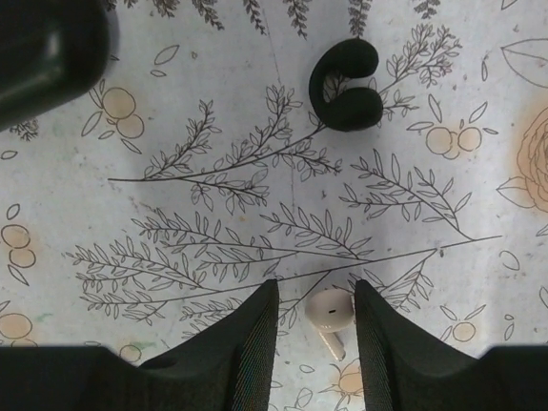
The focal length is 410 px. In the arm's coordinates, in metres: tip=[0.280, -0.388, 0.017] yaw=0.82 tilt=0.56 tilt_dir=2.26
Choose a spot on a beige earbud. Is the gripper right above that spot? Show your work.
Beige earbud: at (329, 309)
Spot straight below the gripper: (317, 280)
Offset right in the picture ≈ 0.004 m
Offset up in the picture ≈ -0.011 m
Picture right, in the arm's axes = (cos(yaw), sin(yaw)) = (cos(0.82), sin(0.82)) = (0.682, 0.731)
Picture up, in the arm's axes = (-sin(yaw), cos(yaw)) = (-0.731, 0.682)
Move = offset right * picture right + offset up * picture up = 0.004 * (0.682, 0.731) + (-0.011) * (-0.731, 0.682) = (0.011, -0.005) m
Target = tip + move = (0.280, -0.388) + (0.011, -0.005) = (0.291, -0.393) m
Distance to move = sqrt(0.011^2 + (-0.005)^2) = 0.012 m
Lined up (within 0.02 m)? 0.012 < 0.02, so yes
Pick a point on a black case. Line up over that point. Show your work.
Black case: at (11, 52)
Spot straight below the gripper: (317, 280)
Offset right in the picture ≈ -0.079 m
Offset up in the picture ≈ 0.075 m
Picture right, in the arm's axes = (cos(yaw), sin(yaw)) = (cos(0.82), sin(0.82)) = (0.682, 0.731)
Picture up, in the arm's axes = (-sin(yaw), cos(yaw)) = (-0.731, 0.682)
Move = offset right * picture right + offset up * picture up = -0.079 * (0.682, 0.731) + 0.075 * (-0.731, 0.682) = (-0.109, -0.007) m
Target = tip + move = (0.280, -0.388) + (-0.109, -0.007) = (0.171, -0.395) m
Distance to move = sqrt((-0.109)^2 + (-0.007)^2) = 0.109 m
Lined up to begin with (within 0.02 m)? 0.109 >= 0.02, so no
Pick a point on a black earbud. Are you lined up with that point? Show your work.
Black earbud: at (351, 113)
Spot straight below the gripper: (317, 280)
Offset right in the picture ≈ 0.010 m
Offset up in the picture ≈ 0.060 m
Picture right, in the arm's axes = (cos(yaw), sin(yaw)) = (cos(0.82), sin(0.82)) = (0.682, 0.731)
Picture up, in the arm's axes = (-sin(yaw), cos(yaw)) = (-0.731, 0.682)
Move = offset right * picture right + offset up * picture up = 0.010 * (0.682, 0.731) + 0.060 * (-0.731, 0.682) = (-0.037, 0.048) m
Target = tip + move = (0.280, -0.388) + (-0.037, 0.048) = (0.243, -0.340) m
Distance to move = sqrt((-0.037)^2 + 0.048^2) = 0.061 m
Lined up (within 0.02 m)? 0.061 >= 0.02, so no
